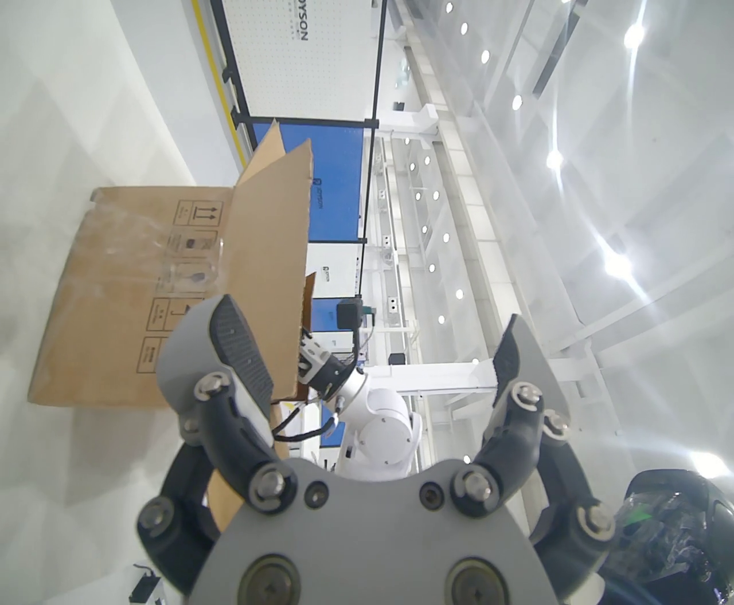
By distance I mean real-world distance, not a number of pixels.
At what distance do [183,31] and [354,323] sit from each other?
2.12 meters

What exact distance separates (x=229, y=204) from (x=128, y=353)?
6.71 inches

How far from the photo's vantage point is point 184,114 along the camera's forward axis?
147.2 cm

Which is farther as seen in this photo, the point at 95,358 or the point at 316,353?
the point at 316,353

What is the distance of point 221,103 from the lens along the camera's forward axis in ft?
6.23

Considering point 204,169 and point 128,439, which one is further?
point 204,169

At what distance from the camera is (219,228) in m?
0.28

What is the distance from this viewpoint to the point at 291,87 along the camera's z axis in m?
1.98

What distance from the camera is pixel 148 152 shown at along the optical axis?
379 mm

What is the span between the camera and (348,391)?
0.38 m

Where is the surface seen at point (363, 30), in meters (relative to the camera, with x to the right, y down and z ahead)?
(-0.078, -1.789, 1.701)

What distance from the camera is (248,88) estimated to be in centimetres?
196.1

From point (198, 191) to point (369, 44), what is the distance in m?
2.21

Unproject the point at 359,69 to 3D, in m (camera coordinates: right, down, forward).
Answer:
(-0.112, -1.676, 1.905)

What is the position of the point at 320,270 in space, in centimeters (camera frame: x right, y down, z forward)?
(-77.2, -46.0, 395.3)

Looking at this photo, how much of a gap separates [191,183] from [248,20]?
2.00 m

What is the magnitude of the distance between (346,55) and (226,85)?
920 mm

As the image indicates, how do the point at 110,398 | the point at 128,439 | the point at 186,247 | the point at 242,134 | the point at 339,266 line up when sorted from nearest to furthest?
the point at 110,398, the point at 186,247, the point at 128,439, the point at 242,134, the point at 339,266

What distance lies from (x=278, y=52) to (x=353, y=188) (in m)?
1.22

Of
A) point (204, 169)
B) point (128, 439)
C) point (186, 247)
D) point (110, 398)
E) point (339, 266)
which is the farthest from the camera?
point (339, 266)

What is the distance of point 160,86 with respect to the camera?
4.109 ft

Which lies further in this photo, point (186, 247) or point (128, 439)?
point (128, 439)

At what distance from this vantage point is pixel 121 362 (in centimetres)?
21.0
